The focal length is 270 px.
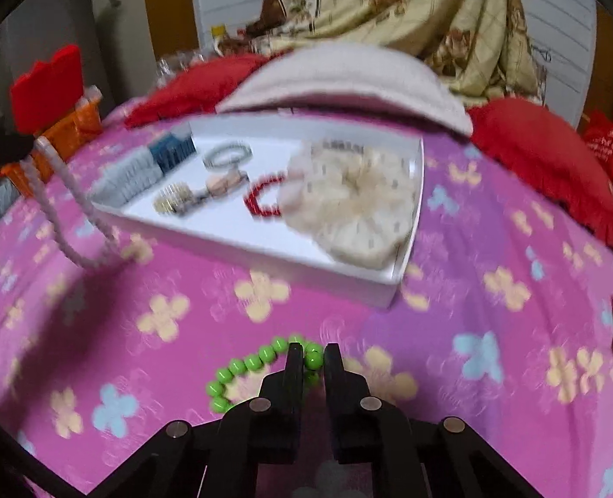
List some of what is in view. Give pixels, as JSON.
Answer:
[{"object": "bright green bead bracelet", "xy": [253, 364]}]

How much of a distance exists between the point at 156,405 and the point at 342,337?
121 mm

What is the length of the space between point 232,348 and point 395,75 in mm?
424

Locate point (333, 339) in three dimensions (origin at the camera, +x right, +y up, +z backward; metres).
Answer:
(0.016, -0.052, -0.148)

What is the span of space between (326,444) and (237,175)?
0.239 metres

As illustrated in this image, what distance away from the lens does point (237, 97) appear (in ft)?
1.389

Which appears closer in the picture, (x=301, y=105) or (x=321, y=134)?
(x=321, y=134)

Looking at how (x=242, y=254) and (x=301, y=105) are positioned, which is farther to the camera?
(x=301, y=105)

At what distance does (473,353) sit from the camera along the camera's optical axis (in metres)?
0.131

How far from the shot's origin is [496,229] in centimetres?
20.8

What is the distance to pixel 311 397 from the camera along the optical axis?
125 millimetres

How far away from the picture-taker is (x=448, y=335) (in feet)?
0.474

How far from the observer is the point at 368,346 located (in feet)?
0.474

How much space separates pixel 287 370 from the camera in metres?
0.094

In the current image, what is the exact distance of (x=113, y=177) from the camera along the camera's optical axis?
0.774 feet

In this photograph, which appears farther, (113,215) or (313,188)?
(113,215)

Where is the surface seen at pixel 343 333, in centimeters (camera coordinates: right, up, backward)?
(2.2, -4.9, -15.1)

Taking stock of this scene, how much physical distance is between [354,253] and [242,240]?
0.297 feet
